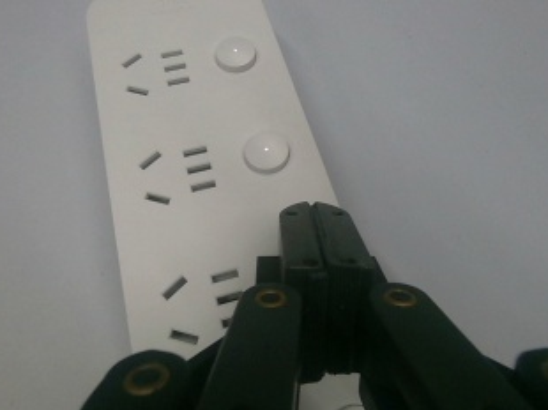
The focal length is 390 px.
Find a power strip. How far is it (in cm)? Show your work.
Location: (213, 158)
Endpoints: (110, 183), (318, 155)
Span in pixels = √((318 − 110)² + (183 − 155)²) = 210 px
True span ≈ 6.6 cm
Distance from the camera = focal length × true span ÷ span in pixels = 390 × 6.6 ÷ 210 = 12.3 cm
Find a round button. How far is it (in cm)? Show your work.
Location: (235, 48)
Endpoints: (216, 54), (255, 54)
Span in pixels = 255 − 216 = 39 px
True span ≈ 1.4 cm
Distance from the camera = focal length × true span ÷ span in pixels = 390 × 1.4 ÷ 39 = 14.0 cm
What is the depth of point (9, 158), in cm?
15.6
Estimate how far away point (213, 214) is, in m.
0.114
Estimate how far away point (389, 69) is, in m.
0.179
